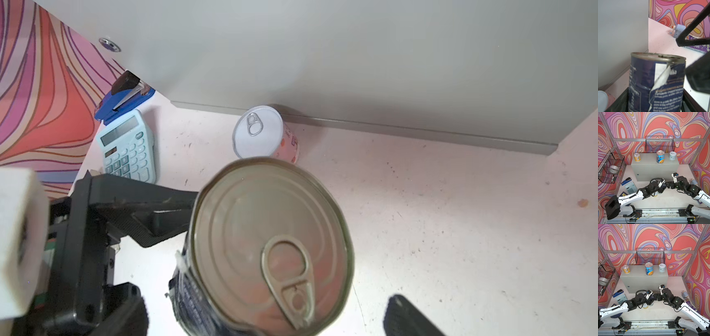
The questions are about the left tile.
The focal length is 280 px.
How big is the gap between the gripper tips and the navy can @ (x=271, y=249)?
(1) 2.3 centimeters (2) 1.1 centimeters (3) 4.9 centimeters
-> (1) 2.3 centimeters
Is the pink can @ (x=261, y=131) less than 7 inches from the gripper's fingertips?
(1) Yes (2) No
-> (2) No
